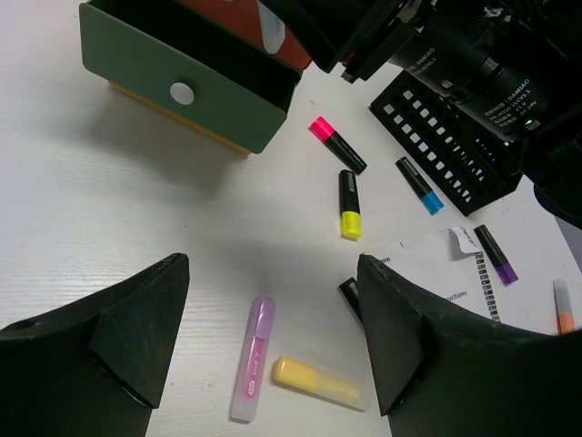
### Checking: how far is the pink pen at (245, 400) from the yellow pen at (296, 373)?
Estimated: 5 centimetres.

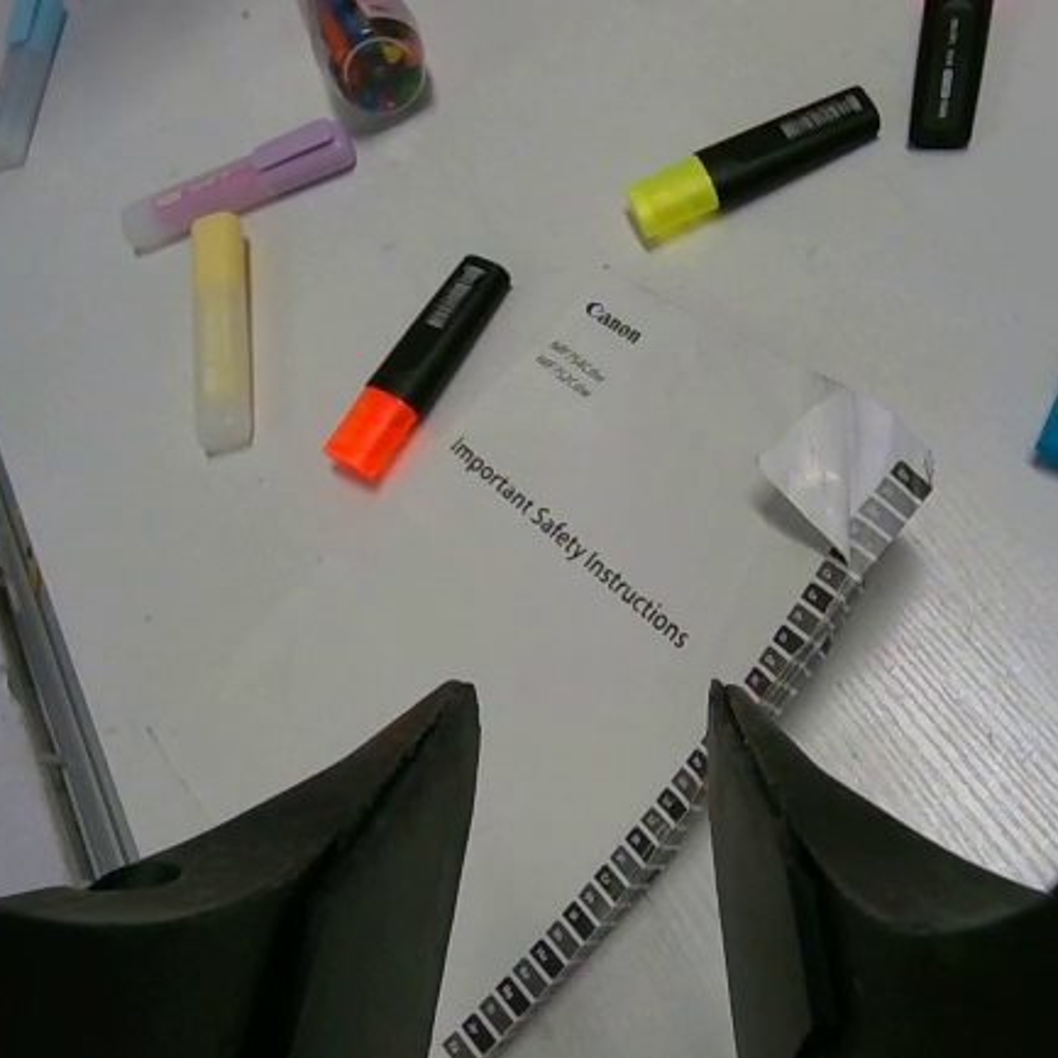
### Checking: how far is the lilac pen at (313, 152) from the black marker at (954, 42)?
Estimated: 29 centimetres.

